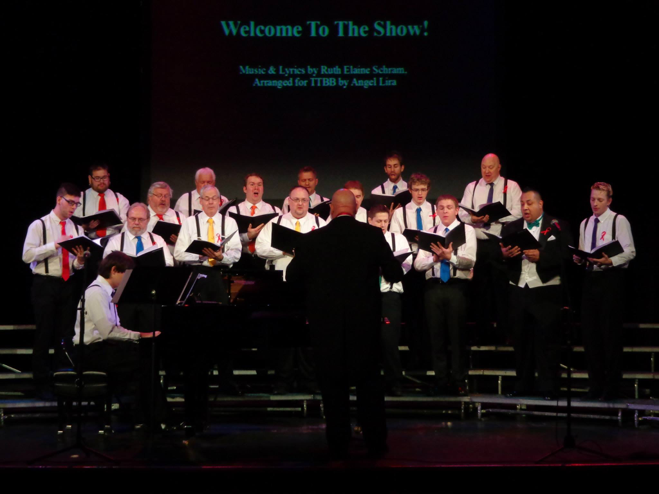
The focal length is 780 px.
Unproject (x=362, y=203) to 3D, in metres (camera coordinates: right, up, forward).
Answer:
(0.31, 0.41, 7.34)

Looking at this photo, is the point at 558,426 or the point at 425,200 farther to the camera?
the point at 425,200

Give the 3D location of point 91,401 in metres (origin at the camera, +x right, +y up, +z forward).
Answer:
(-1.74, -1.13, 5.71)

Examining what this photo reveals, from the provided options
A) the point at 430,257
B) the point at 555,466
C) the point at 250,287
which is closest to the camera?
the point at 555,466

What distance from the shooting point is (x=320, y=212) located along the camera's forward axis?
22.2ft

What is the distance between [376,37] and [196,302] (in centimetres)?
401

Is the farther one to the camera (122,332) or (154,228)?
(154,228)

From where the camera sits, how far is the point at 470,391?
22.0ft

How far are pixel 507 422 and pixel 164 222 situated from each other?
3157 mm

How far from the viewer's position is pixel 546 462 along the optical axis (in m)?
4.19

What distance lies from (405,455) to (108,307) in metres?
2.31

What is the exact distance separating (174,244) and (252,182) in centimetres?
92

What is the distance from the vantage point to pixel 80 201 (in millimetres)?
7078

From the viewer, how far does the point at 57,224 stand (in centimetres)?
670

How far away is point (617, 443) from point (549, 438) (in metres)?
0.43

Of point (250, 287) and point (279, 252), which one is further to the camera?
point (279, 252)

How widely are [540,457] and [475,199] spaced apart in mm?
3121

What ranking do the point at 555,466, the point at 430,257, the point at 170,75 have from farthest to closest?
the point at 170,75
the point at 430,257
the point at 555,466

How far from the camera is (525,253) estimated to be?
6277 millimetres

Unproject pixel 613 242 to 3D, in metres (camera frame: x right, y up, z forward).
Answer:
(2.17, 0.03, 5.98)

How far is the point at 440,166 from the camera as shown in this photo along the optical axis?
7914mm

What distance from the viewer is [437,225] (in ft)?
21.9

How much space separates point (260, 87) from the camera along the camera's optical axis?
797 cm
